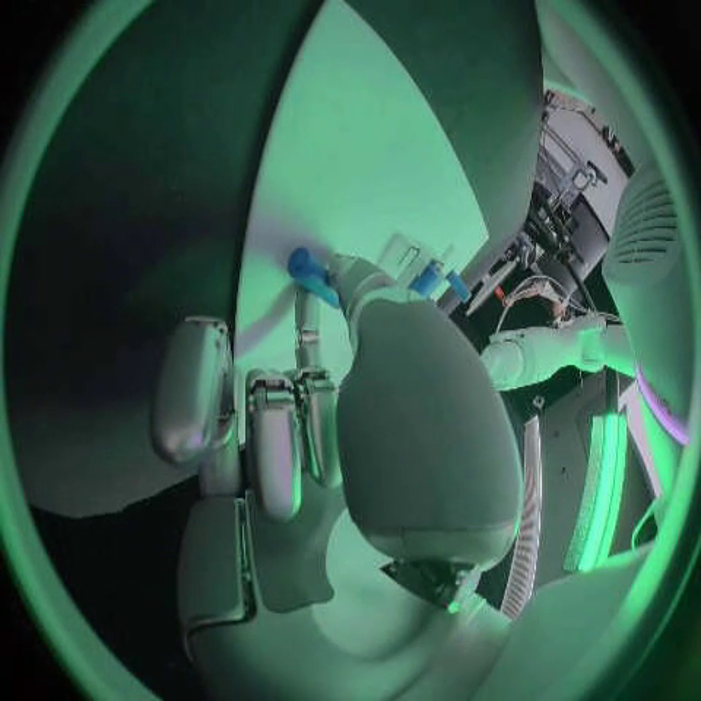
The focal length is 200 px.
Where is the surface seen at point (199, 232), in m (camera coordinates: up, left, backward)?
(0.038, 0.060, -0.061)

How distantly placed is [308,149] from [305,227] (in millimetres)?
32

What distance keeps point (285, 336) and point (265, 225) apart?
0.270 feet

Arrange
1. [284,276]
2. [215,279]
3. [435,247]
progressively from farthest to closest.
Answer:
[435,247] > [284,276] > [215,279]

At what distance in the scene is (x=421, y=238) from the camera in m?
0.165

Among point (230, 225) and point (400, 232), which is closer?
point (230, 225)

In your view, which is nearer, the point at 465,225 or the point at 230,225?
the point at 230,225

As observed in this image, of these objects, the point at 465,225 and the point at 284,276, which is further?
the point at 465,225

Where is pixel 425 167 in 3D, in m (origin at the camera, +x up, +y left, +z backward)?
(0.095, -0.051, -0.102)

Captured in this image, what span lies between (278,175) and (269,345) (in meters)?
0.101

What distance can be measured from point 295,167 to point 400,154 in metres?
0.061

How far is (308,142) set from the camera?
0.198 ft

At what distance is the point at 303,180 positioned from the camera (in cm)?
7.2

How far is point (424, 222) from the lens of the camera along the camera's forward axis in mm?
148

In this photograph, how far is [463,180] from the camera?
0.131 meters

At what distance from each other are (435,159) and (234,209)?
12.4 cm

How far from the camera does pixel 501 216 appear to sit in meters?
0.258

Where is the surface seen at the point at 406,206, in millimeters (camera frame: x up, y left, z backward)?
(81, -42, -122)

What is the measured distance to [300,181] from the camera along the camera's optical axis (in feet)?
0.235

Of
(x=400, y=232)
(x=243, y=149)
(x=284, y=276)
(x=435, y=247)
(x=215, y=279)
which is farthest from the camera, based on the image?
(x=435, y=247)

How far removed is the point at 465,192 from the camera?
0.146 m

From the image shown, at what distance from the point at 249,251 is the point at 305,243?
0.102ft

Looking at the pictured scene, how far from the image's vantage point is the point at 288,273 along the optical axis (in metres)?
0.107
